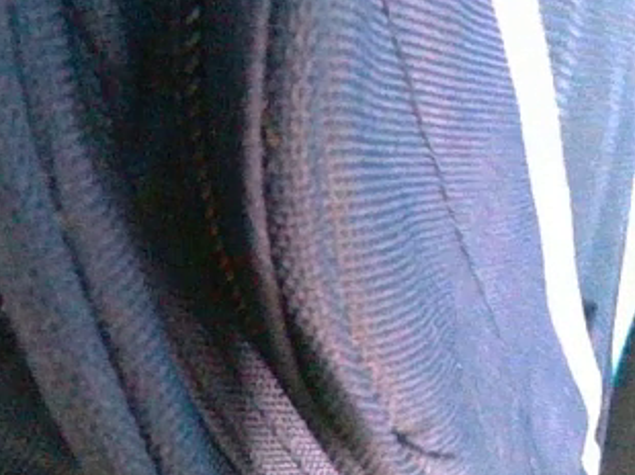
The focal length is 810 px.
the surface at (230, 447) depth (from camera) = 0.082 m
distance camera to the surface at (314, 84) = 0.067 m
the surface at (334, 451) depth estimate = 0.088 m
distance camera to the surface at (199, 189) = 0.070 m
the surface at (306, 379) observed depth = 0.080 m
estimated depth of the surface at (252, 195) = 0.069 m
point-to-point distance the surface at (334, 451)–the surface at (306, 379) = 0.012 m
